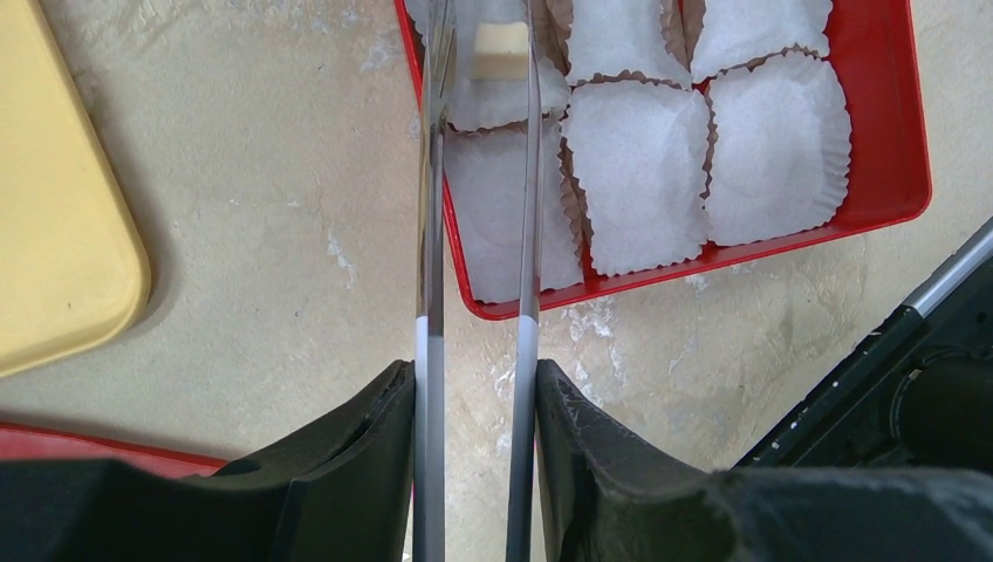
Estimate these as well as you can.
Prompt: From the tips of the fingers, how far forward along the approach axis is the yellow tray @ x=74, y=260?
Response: ~3.2 in

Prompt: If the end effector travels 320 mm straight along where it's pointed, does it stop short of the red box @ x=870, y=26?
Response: nope

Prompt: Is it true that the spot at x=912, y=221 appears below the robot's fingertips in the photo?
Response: nope

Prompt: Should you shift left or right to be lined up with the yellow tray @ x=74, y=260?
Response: left

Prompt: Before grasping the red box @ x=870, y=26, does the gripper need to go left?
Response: nope

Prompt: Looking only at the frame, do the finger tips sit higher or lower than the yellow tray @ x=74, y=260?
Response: lower

